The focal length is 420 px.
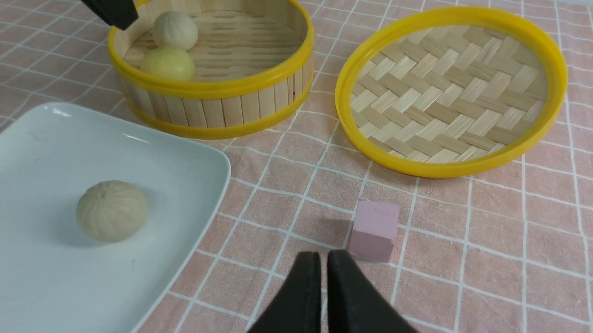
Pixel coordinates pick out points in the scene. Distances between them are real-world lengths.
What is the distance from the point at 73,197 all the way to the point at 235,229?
0.15m

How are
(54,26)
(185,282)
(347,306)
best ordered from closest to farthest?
(347,306)
(185,282)
(54,26)

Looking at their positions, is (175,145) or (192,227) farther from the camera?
(175,145)

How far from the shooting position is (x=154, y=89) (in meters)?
0.41

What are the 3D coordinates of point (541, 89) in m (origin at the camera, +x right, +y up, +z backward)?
(0.225, 0.081, -0.403)

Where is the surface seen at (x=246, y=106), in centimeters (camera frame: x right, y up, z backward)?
(-5.9, 6.7, -41.8)

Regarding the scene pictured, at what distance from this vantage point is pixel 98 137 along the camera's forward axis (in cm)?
43.4

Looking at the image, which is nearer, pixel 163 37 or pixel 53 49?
pixel 163 37

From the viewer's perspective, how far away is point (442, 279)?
33.6cm

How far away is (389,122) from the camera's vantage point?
0.45 meters

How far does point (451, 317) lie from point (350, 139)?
0.643ft

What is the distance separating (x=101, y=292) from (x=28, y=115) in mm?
219

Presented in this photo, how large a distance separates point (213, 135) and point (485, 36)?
31.4 cm

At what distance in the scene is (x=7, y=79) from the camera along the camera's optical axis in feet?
1.65

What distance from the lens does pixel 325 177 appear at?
0.41 meters

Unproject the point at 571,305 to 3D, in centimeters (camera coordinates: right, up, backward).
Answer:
(20.4, -10.1, -32.3)

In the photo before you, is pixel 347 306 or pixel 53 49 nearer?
pixel 347 306

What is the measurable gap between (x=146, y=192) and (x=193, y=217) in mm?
57

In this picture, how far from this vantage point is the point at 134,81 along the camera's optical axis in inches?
16.28

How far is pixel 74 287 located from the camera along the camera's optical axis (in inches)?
12.85

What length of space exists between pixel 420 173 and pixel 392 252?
8.5 centimetres

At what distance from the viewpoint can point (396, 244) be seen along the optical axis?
35.6 centimetres

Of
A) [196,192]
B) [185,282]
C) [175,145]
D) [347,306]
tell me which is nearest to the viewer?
[347,306]
